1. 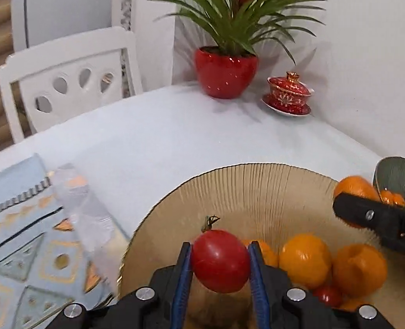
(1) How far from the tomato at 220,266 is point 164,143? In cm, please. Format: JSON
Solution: {"value_cm": 31.6}
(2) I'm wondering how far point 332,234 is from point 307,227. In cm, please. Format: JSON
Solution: {"value_cm": 3.1}
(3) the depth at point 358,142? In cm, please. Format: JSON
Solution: {"value_cm": 47.8}
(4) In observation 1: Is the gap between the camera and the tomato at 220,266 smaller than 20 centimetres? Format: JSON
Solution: {"value": true}
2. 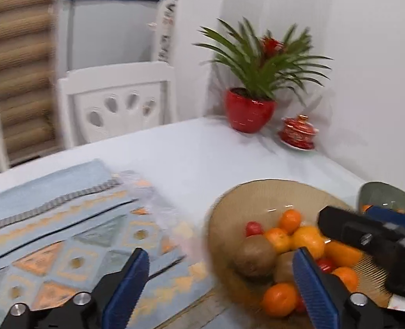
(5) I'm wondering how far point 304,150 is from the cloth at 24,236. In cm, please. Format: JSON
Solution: {"value_cm": 70.7}
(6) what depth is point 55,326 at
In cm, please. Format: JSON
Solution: {"value_cm": 5.9}
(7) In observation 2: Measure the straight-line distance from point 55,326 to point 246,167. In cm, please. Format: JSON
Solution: {"value_cm": 50.8}
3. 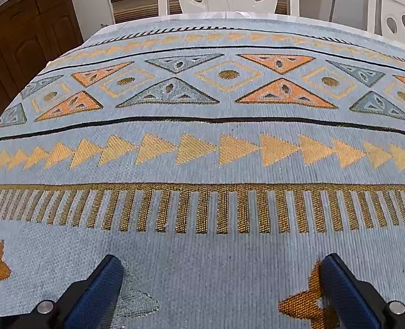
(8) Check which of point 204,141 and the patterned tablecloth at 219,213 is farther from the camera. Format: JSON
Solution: {"value": "point 204,141"}
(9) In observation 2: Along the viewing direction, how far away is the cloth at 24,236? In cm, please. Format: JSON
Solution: {"value_cm": 26.7}
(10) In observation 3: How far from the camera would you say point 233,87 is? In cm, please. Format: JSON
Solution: {"value_cm": 19.7}
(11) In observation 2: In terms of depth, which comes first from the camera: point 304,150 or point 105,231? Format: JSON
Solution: {"value": "point 105,231"}
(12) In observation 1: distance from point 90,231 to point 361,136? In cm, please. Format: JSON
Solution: {"value_cm": 56.6}
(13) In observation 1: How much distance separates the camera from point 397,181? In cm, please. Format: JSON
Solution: {"value_cm": 30.0}
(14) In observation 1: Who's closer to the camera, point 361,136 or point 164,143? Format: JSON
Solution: {"value": "point 164,143"}
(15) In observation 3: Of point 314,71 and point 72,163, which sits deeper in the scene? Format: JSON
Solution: {"value": "point 314,71"}
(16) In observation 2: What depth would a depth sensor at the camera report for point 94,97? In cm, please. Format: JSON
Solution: {"value_cm": 59.5}
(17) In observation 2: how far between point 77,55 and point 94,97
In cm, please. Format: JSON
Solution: {"value_cm": 48.0}
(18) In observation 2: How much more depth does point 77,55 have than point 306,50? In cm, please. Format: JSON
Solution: {"value_cm": 26.4}
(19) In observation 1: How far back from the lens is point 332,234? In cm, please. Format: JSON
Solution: {"value_cm": 23.3}
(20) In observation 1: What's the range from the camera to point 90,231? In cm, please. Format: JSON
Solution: {"value_cm": 23.0}
